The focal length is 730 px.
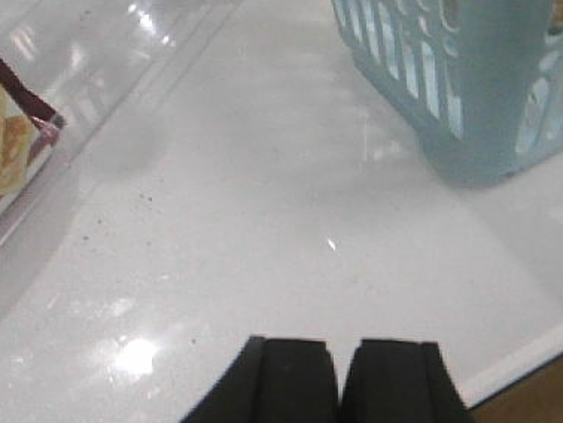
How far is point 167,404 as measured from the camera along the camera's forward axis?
348 mm

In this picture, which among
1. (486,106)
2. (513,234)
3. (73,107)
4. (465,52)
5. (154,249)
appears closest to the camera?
(465,52)

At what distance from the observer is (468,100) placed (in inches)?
13.82

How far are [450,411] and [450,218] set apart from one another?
305 millimetres

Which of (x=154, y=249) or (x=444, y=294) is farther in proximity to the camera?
(x=154, y=249)

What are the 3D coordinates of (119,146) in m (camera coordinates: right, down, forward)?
(-0.097, -0.039, 0.455)

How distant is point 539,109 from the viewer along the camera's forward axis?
363 mm

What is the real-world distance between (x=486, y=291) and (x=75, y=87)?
29.8 cm

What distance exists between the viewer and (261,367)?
0.105m

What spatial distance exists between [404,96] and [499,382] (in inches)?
6.88

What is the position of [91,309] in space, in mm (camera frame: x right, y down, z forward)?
(-97, 50, 387)

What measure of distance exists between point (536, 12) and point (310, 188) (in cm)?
16.8

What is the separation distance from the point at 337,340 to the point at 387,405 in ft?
0.874

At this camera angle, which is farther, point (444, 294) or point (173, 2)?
point (173, 2)

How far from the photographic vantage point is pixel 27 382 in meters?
0.366

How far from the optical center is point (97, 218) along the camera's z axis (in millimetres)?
423

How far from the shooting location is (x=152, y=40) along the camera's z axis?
515 millimetres

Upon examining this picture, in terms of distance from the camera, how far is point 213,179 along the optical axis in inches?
16.91

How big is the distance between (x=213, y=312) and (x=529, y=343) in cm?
15.7

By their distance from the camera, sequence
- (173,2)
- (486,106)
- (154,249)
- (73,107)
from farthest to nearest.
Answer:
1. (173,2)
2. (73,107)
3. (154,249)
4. (486,106)

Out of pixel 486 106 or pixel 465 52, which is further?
pixel 486 106

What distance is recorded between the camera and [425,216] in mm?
392

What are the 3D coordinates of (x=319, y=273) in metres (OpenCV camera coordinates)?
(0.020, 0.032, 0.381)
